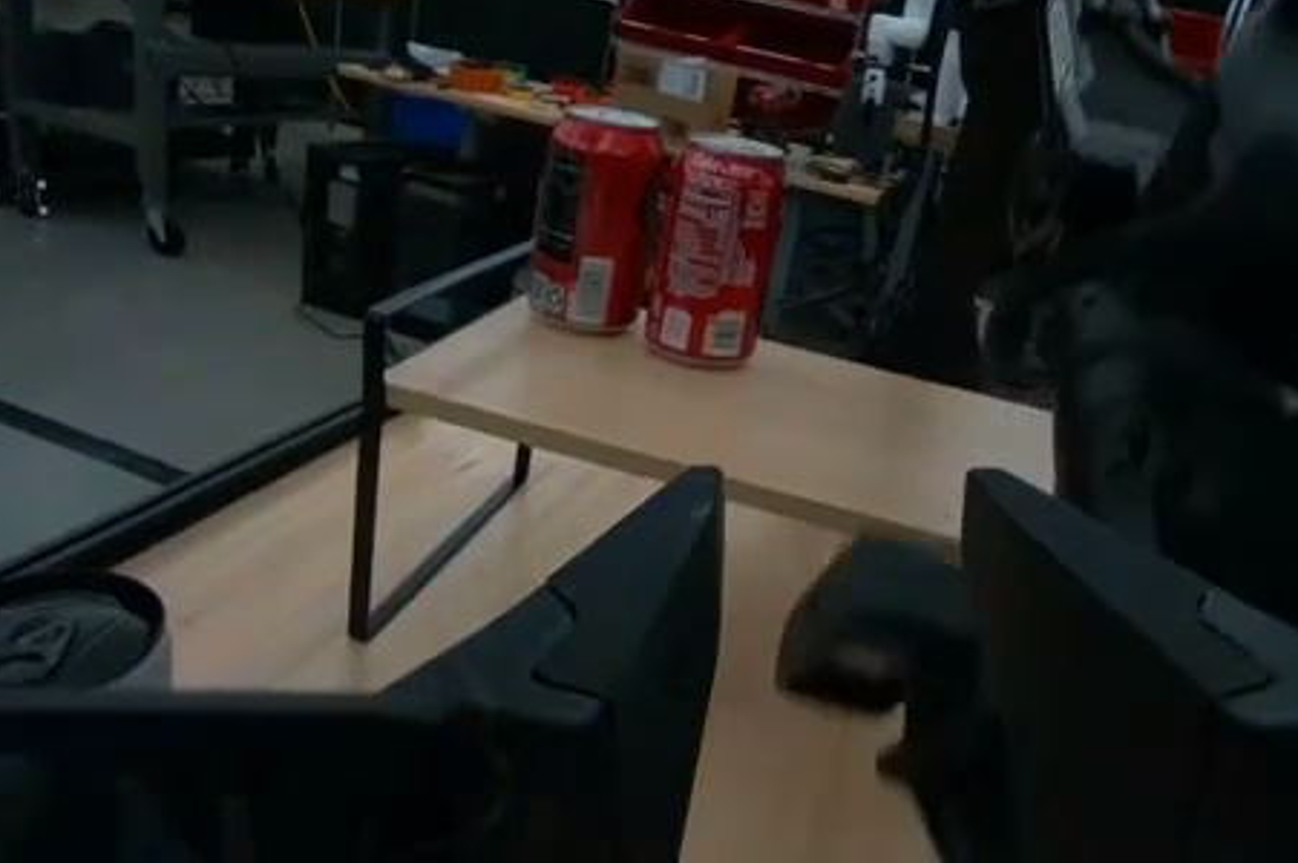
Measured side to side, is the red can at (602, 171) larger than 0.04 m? Yes
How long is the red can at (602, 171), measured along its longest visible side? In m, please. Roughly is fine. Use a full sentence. Tip to tip, the red can at (602, 171) measures about 0.12 m.
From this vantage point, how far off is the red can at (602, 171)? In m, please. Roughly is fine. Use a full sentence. In camera coordinates, the red can at (602, 171) has a depth of 0.51 m.
